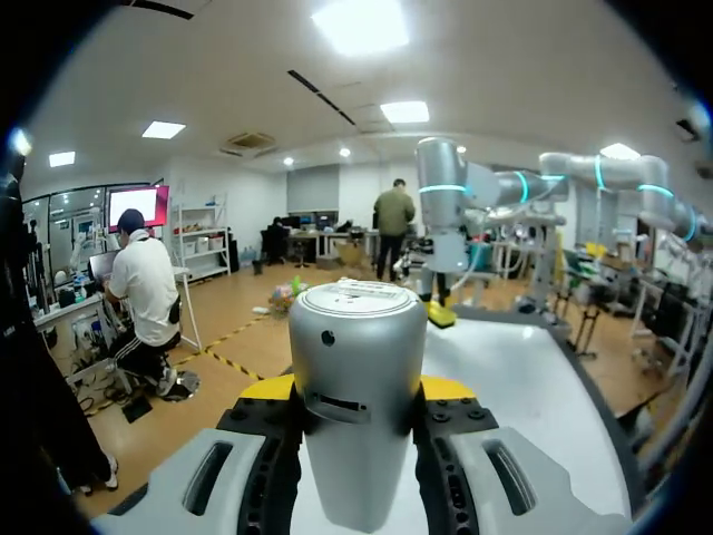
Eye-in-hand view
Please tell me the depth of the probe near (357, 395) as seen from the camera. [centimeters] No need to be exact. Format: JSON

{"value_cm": 7}

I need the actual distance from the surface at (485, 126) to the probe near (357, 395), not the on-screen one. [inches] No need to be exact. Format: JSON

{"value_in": 158}

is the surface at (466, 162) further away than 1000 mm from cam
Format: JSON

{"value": false}

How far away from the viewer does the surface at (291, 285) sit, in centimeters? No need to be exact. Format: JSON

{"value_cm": 272}

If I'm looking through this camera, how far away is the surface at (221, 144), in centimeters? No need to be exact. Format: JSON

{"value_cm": 323}

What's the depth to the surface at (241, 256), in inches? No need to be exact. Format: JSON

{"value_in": 196}

